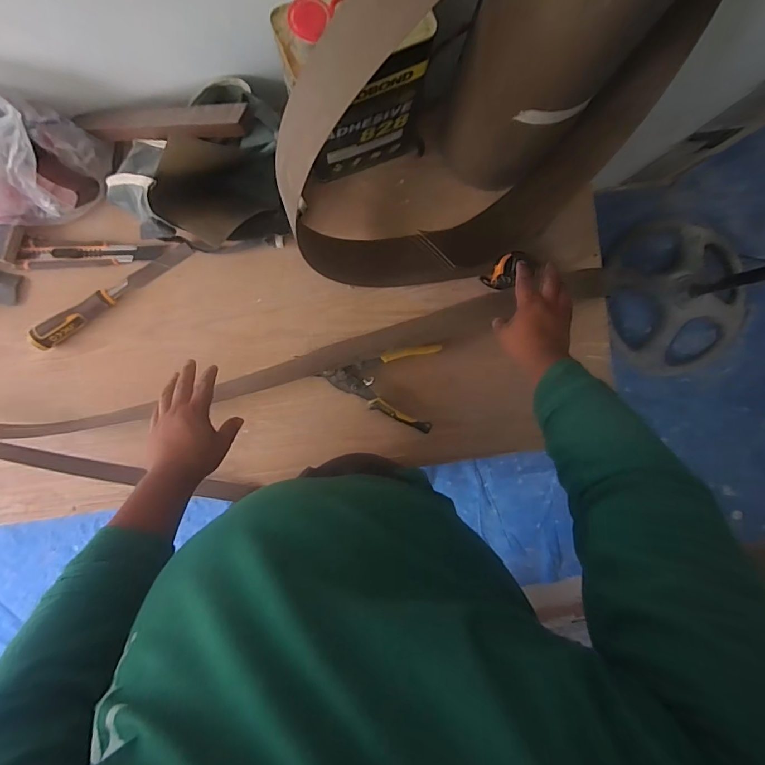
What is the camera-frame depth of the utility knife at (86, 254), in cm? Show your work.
Edges: (17, 255), (163, 255)
Actual span across the line of sight ≈ 22.5 cm
Apparent span = 163 − 17 = 146 px
Focal length ≈ 440 px
Distance from the camera = focal length × actual span ÷ apparent span = 440 × 22.5 ÷ 146 = 67.8 cm
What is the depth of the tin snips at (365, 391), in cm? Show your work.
Edges: (315, 375), (441, 348)
Actual span across the line of sight ≈ 20.8 cm
Apparent span = √((441 − 315)² + (375 − 348)²) = 129 px
Distance from the camera = focal length × actual span ÷ apparent span = 440 × 20.8 ÷ 129 = 70.9 cm
